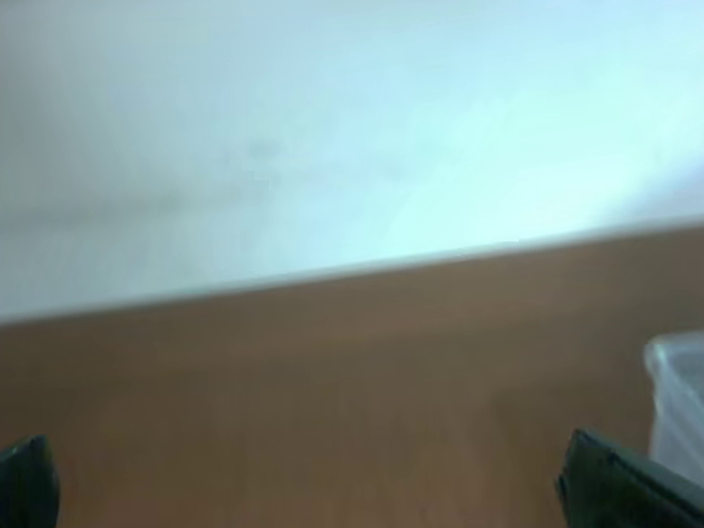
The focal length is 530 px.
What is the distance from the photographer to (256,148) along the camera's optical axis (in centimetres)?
59.9

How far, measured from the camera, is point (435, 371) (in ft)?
1.598

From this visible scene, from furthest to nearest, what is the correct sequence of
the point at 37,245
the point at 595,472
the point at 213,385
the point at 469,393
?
the point at 37,245, the point at 213,385, the point at 469,393, the point at 595,472

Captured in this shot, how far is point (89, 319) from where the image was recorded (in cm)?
64.0

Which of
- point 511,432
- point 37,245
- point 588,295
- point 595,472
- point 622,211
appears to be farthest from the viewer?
point 622,211

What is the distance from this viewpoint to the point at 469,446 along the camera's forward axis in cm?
40.6

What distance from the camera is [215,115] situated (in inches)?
22.75

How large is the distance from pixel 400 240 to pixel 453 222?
0.069 meters

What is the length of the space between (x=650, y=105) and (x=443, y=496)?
0.501m

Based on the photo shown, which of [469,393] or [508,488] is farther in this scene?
[469,393]

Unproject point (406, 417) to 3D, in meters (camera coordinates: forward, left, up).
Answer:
(0.438, -0.045, -0.129)

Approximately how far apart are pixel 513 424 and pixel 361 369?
0.474 feet

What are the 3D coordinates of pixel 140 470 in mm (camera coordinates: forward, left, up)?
(411, 173, -169)

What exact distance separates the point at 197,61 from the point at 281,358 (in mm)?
327

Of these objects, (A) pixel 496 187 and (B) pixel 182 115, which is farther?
(A) pixel 496 187

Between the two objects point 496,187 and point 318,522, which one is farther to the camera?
point 496,187

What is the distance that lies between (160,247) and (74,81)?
20.8 cm

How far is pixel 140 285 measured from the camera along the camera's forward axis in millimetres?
659

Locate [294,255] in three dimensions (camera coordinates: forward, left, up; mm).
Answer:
(660, 75, 11)

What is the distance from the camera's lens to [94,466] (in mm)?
420

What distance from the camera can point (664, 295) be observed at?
1.831ft

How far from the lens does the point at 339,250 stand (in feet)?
2.177

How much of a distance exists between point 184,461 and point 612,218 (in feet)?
1.880
